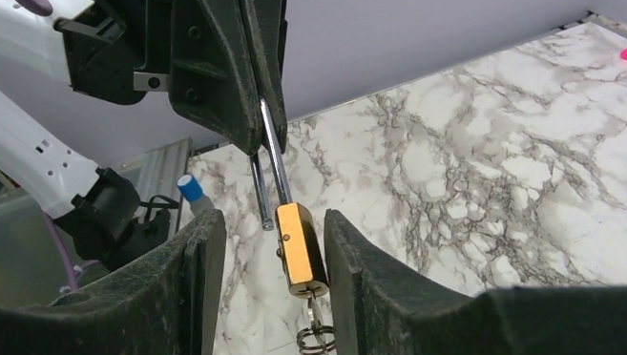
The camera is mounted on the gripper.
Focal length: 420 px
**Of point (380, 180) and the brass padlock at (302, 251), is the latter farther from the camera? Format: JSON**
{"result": false}

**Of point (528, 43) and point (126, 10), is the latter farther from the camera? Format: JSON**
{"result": false}

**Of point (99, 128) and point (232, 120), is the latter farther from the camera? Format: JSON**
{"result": false}

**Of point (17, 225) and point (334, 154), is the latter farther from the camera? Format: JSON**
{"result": false}

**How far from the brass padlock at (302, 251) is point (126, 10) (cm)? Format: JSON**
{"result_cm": 22.9}

